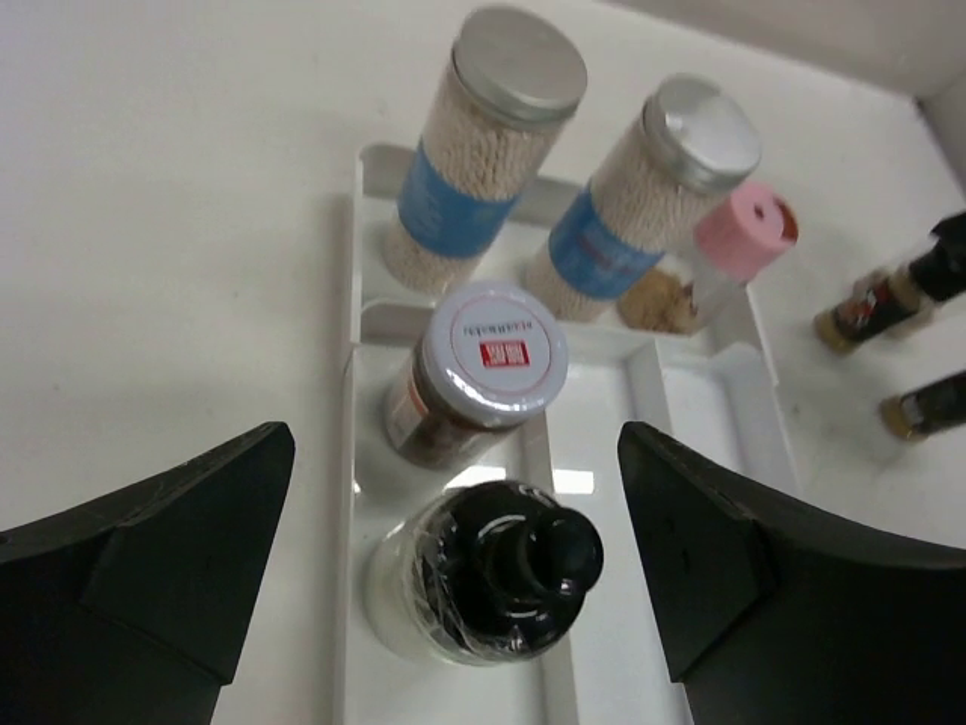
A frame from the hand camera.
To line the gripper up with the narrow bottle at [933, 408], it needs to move 34.2cm right.
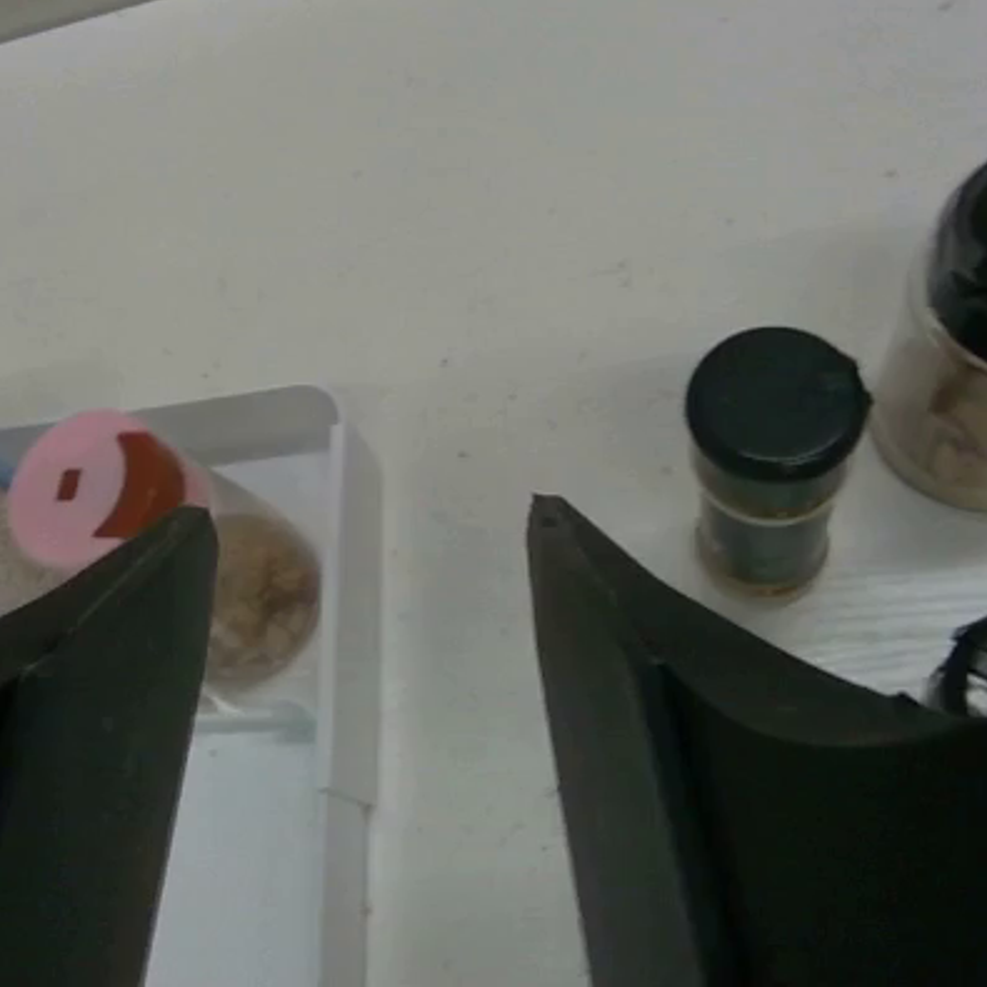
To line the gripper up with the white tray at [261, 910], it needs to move 3.9cm left.
